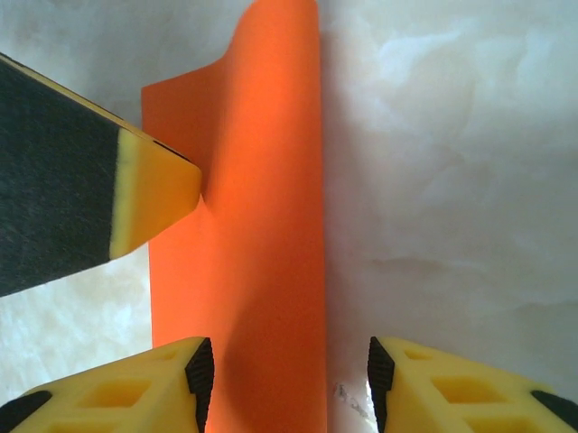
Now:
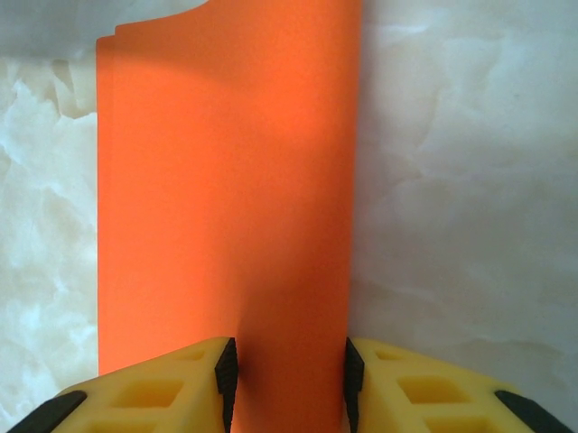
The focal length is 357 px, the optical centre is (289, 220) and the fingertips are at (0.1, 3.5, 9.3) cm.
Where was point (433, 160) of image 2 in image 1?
[474, 145]
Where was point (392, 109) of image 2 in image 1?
[431, 107]
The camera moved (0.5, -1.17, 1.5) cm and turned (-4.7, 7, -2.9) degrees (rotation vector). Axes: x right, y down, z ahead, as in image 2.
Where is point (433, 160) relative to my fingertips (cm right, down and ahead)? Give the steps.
Same point in image 1: (474, 145)
Lens distortion: small
Corrected for the turn = (474, 145) rotated by (4.7, -7, 2.9) degrees = (429, 127)
Parallax in y = 127 − 160 = -33 px
Pixels from centre = 127 − 220 = -93 px
Depth = (focal length × move down − pixels from centre × move ahead) ÷ parallax = (357 × (-1.17) − (-93) × 1.5) ÷ (-33) = (-417.69 − (-139.5)) ÷ (-33) = -278.19 ÷ (-33) = 8.4 cm
Right of the camera = (x − centre x) × depth ÷ focal length = (433 − 289) × 8.4 ÷ 357 = 3.4 cm
Down from the camera = (y − centre y) × depth ÷ focal length = (160 − 220) × 8.4 ÷ 357 = -1.4 cm
From the fingertips = (right, down, depth) − fingertips = (3.4, -1.4, 8.4) − (0.1, 3.5, 9.3) = (3.3, -4.9, -0.9) cm
Between the fingers? no
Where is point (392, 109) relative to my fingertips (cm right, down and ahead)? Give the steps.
Same point in image 1: (431, 107)
Lens distortion: small
Corrected for the turn = (431, 107) rotated by (4.7, -7, 2.9) degrees = (392, 86)
Parallax in y = 86 − 109 = -23 px
Pixels from centre = 86 − 220 = -134 px
Depth = (focal length × move down − pixels from centre × move ahead) ÷ parallax = (357 × (-1.17) − (-134) × 1.5) ÷ (-23) = (-417.69 − (-201)) ÷ (-23) = -216.69 ÷ (-23) = 9.4 cm
Right of the camera = (x − centre x) × depth ÷ focal length = (392 − 289) × 9.4 ÷ 357 = 2.7 cm
Down from the camera = (y − centre y) × depth ÷ focal length = (109 − 220) × 9.4 ÷ 357 = -2.9 cm
From the fingertips = (right, down, depth) − fingertips = (2.7, -2.9, 9.4) − (0.1, 3.5, 9.3) = (2.6, -6.4, 0.1) cm
Between the fingers? no
